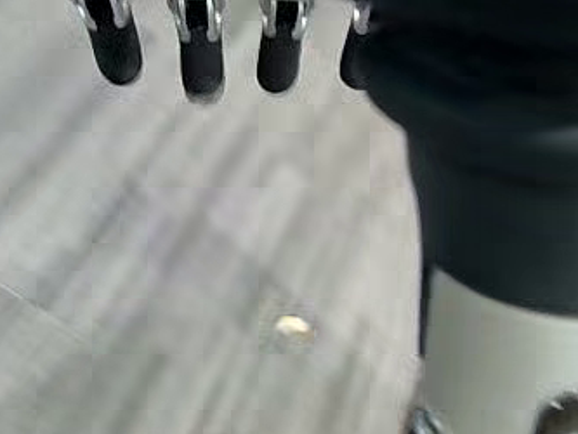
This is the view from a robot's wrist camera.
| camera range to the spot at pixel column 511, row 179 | 5 centimetres |
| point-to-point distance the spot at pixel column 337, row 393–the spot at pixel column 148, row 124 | 58 centimetres |
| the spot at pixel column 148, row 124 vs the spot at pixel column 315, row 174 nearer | the spot at pixel column 148, row 124 |
